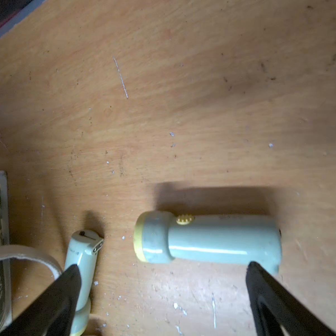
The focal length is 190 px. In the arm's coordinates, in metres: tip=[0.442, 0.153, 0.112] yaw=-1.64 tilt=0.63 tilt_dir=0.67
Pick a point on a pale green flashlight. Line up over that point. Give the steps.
Pale green flashlight: pixel (207, 241)
Where the gripper would land: (197, 234)
Offset right in the image ≈ 0.008 m
Offset up in the image ≈ -0.004 m
Image right, in the arm's axes = (cos(yaw), sin(yaw)) = (cos(-1.64), sin(-1.64)) = (-0.069, -0.998)
Image up, in the arm's axes = (-sin(yaw), cos(yaw)) = (0.998, -0.069)
Move = offset right × image right + offset up × image up = 0.008 × (-0.069, -0.998) + (-0.004) × (0.998, -0.069) = (-0.005, -0.008) m
Target = tip + move = (0.442, 0.153) + (-0.005, -0.008) = (0.437, 0.145) m
Length of the move = √((-0.005)² + (-0.008)²) = 0.009 m
Lined up to begin with (within 0.02 m)? 0.009 < 0.02, so yes
